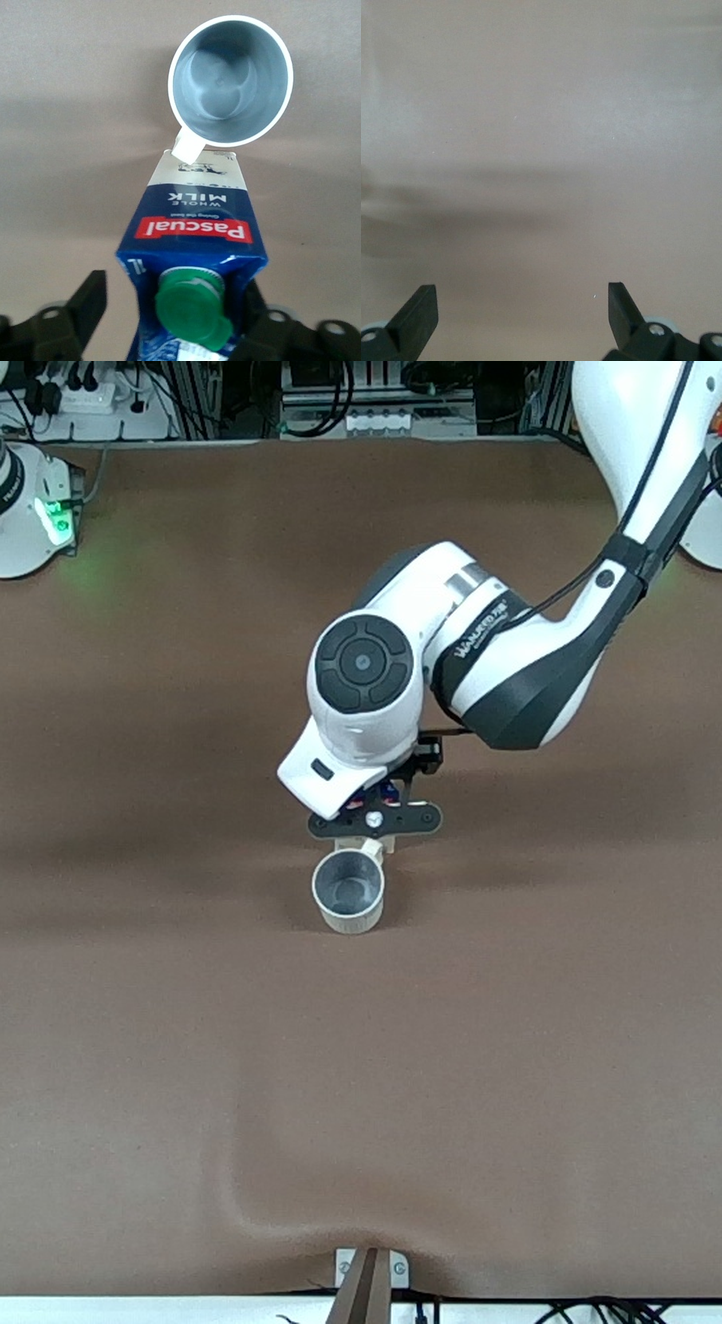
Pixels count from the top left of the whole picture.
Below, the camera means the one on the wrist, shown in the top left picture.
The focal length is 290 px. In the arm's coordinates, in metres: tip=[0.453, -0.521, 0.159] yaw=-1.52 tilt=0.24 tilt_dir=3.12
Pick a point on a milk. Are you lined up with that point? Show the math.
Milk: at (196, 226)
Going straight down, the gripper lands at: (172, 293)
Gap right in the image ≈ 0.014 m
Gap up in the image ≈ 0.046 m
Image right, in the arm's axes = (cos(yaw), sin(yaw)) = (cos(-1.52), sin(-1.52)) = (0.051, -0.999)
Image up, in the arm's axes = (-sin(yaw), cos(yaw)) = (0.999, 0.051)
Move = gap right * image right + gap up * image up = 0.014 * (0.051, -0.999) + 0.046 * (0.999, 0.051) = (0.047, -0.012) m
Target = tip + move = (0.453, -0.521) + (0.047, -0.012) = (0.500, -0.533) m
Length of the move = sqrt(0.047^2 + (-0.012)^2) = 0.049 m
Lined up (within 0.02 m)? 0.049 >= 0.02, so no
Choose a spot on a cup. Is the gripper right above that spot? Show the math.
Cup: at (231, 79)
Going straight down, the gripper lands at: (172, 293)
Gap right in the image ≈ 0.050 m
Gap up in the image ≈ 0.116 m
Image right, in the arm's axes = (cos(yaw), sin(yaw)) = (cos(-1.52), sin(-1.52)) = (0.051, -0.999)
Image up, in the arm's axes = (-sin(yaw), cos(yaw)) = (0.999, 0.051)
Move = gap right * image right + gap up * image up = 0.050 * (0.051, -0.999) + 0.116 * (0.999, 0.051) = (0.118, -0.044) m
Target = tip + move = (0.453, -0.521) + (0.118, -0.044) = (0.571, -0.565) m
Length of the move = sqrt(0.118^2 + (-0.044)^2) = 0.126 m
Lined up (within 0.02 m)? 0.126 >= 0.02, so no
